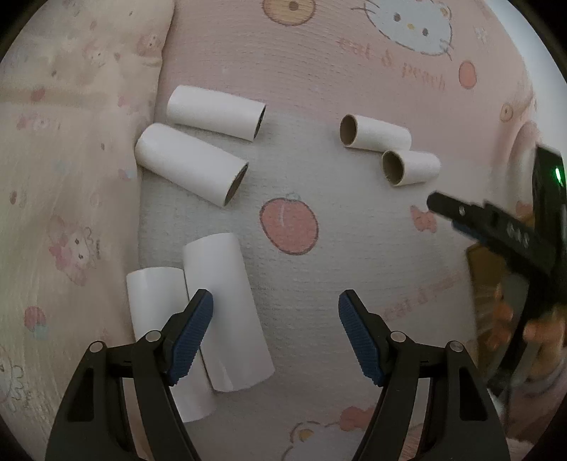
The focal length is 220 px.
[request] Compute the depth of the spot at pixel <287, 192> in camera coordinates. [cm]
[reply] Approximately 19.3 centimeters.
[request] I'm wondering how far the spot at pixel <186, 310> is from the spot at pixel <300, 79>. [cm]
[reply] Approximately 26.6 centimeters.
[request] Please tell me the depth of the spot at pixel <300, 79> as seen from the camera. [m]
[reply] Approximately 0.215 meters.
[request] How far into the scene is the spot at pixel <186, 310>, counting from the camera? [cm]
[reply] Approximately 9.0 centimeters.
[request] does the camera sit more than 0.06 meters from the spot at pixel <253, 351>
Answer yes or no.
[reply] Yes.
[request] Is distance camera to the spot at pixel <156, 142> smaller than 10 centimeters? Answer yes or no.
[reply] No.
